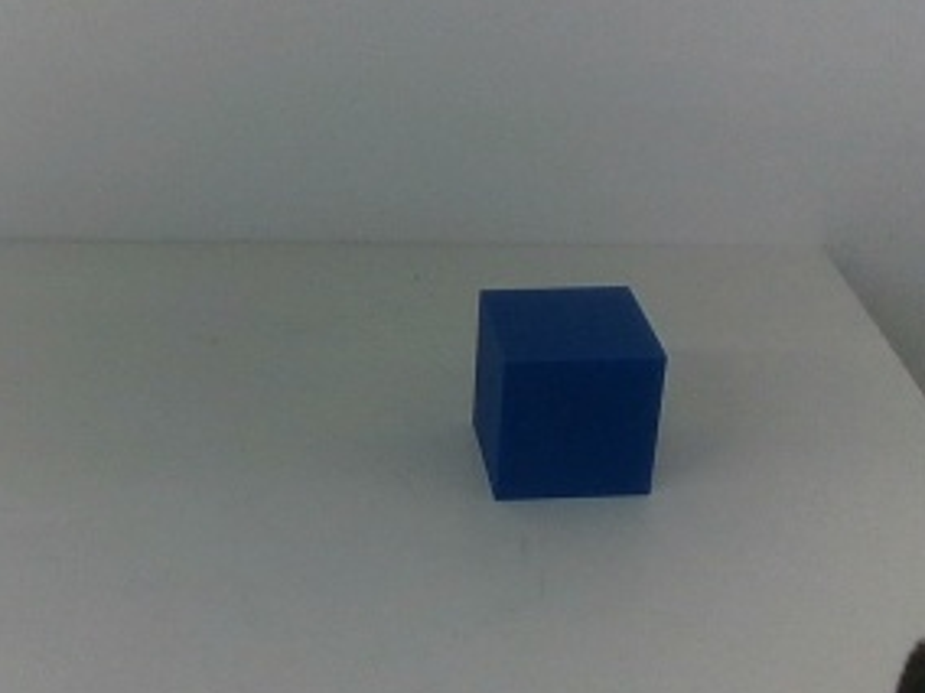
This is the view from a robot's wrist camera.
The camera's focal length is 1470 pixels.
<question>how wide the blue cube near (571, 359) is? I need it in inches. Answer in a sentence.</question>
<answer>In reality, the blue cube near (571, 359) is 2.3in wide.</answer>
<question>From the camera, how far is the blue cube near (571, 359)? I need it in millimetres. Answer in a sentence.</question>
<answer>The distance from the camera to the blue cube near (571, 359) is 448mm.</answer>
